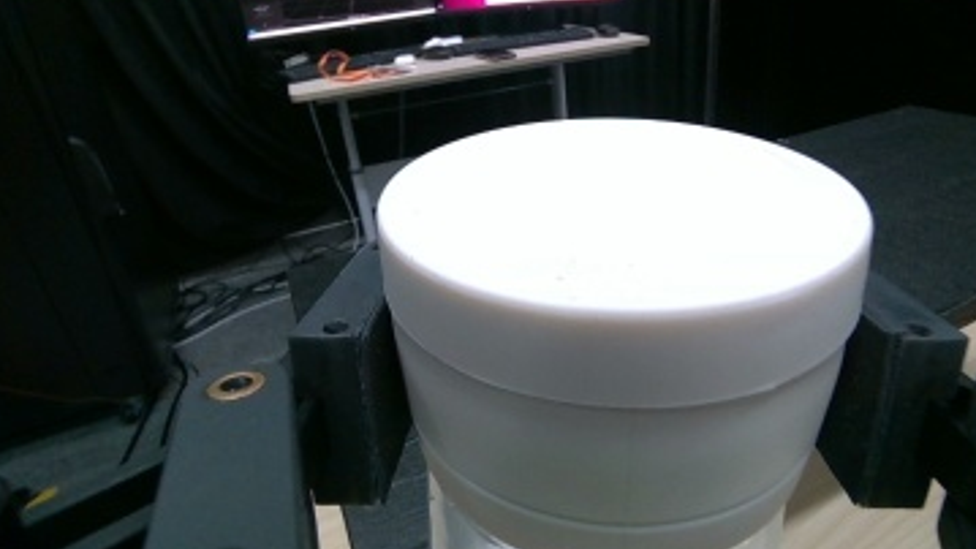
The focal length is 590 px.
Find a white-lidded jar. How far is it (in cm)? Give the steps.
Location: (626, 256)
Edge pixels: (398, 342), (844, 342)
Size in pixels = 844 - 398 = 446 px
Physical size ~ 5.1 cm
Distance from the camera = focal length * physical size / size in pixels = 590 * 5.1 / 446 = 6.7 cm
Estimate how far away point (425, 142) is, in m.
1.99
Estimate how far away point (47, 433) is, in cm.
135.7
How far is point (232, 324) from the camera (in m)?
1.80
